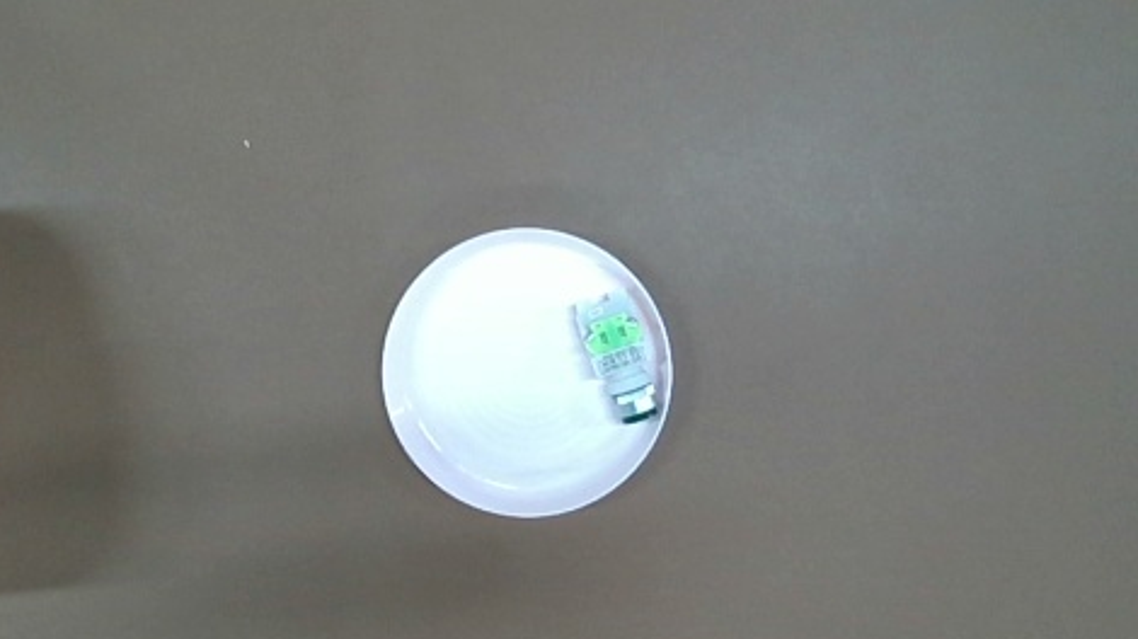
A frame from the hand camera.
Question: Teleop here, how wide is the pink plate so I can set the jaws, in m? Tell me briefly.
Answer: Probably around 0.185 m.

Question: What's the range from the camera to the pink plate, in m? Answer in a sentence.
Answer: Its depth is about 0.611 m.

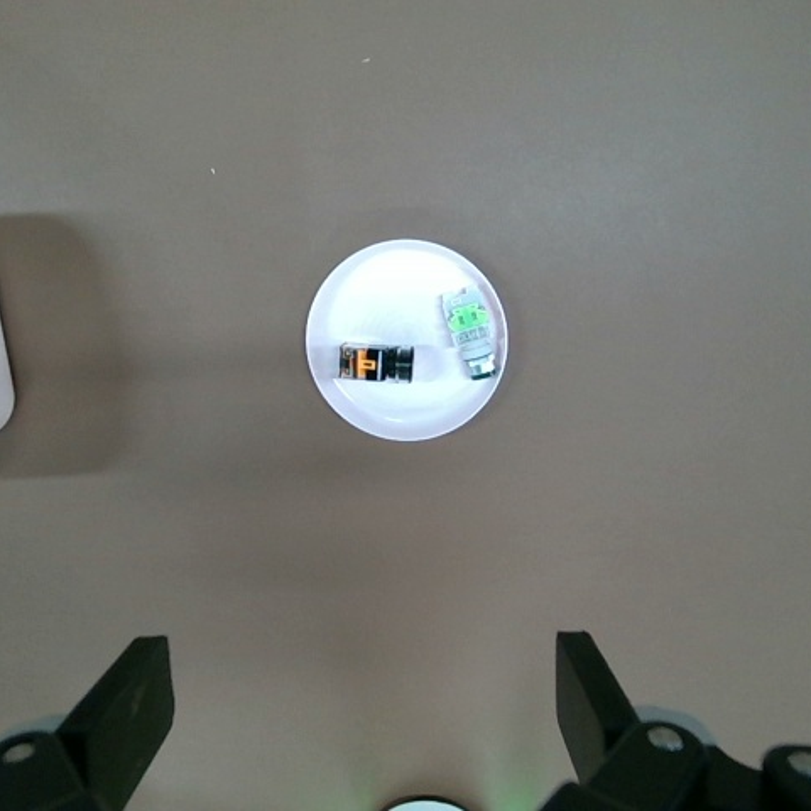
Question: Teleop here, how wide is the pale pink plate so I can set the jaws, in m? Tell me briefly.
Answer: Probably around 0.186 m.

Question: What's the range from the camera to the pale pink plate, in m? Answer in a sentence.
Answer: Its depth is about 0.623 m.

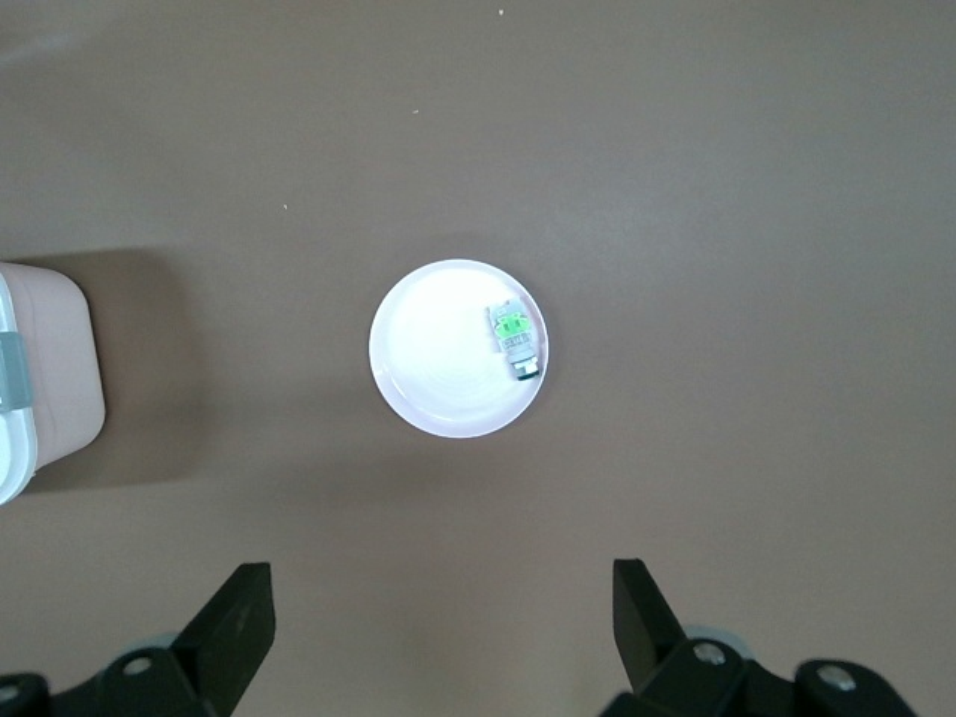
Question: Teleop here, how wide is the green-centred block so I can set the jaws, in m? Tell me briefly.
Answer: Probably around 0.039 m.

Question: What's the range from the camera to the pink plate, in m? Answer in a sentence.
Answer: Its depth is about 0.608 m.

